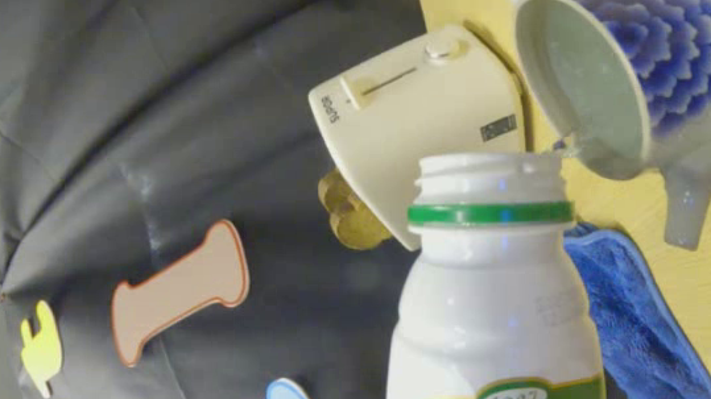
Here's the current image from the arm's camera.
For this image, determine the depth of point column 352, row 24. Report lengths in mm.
607 millimetres
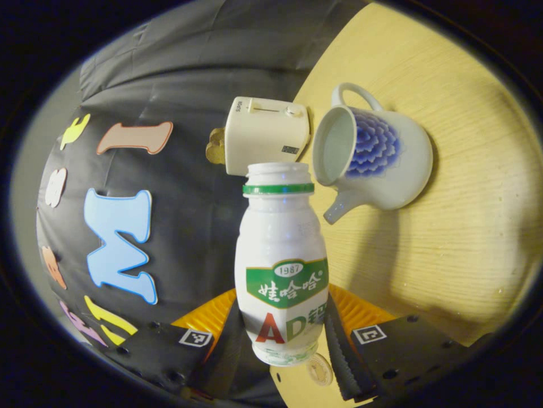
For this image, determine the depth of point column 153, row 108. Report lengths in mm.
463 millimetres
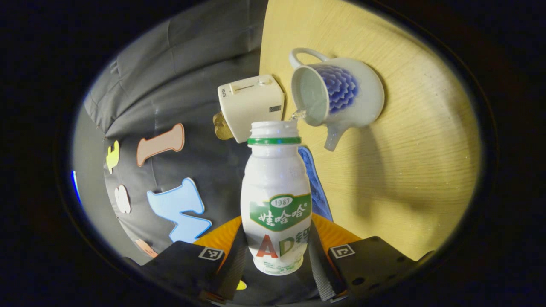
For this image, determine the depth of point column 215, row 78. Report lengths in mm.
488 millimetres
